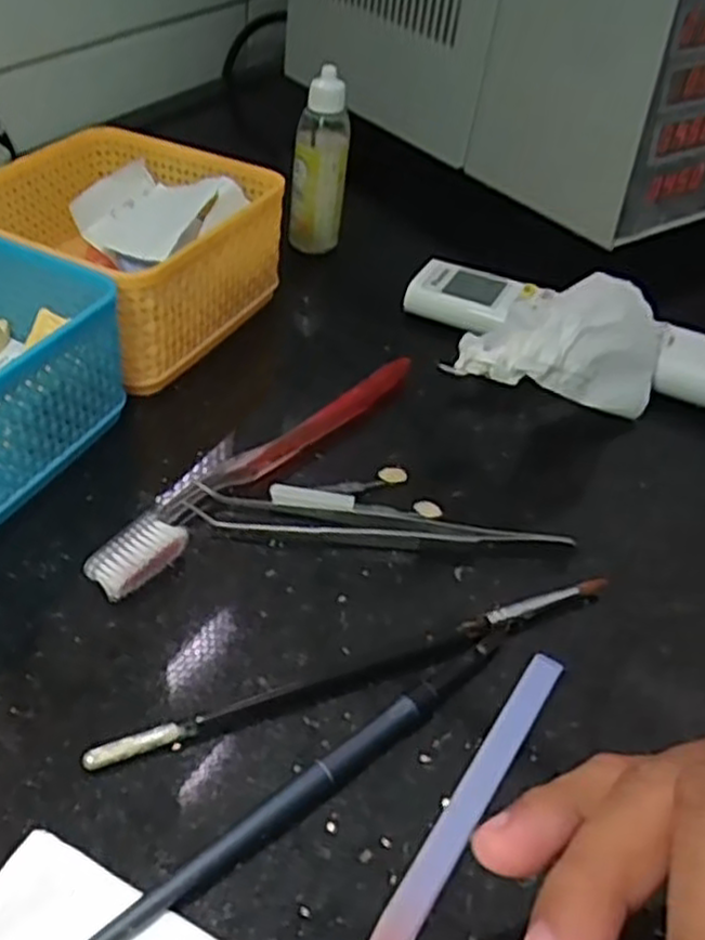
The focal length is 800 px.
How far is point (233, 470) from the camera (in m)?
0.33
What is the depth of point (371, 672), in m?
0.26
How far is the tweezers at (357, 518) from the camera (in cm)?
30.9
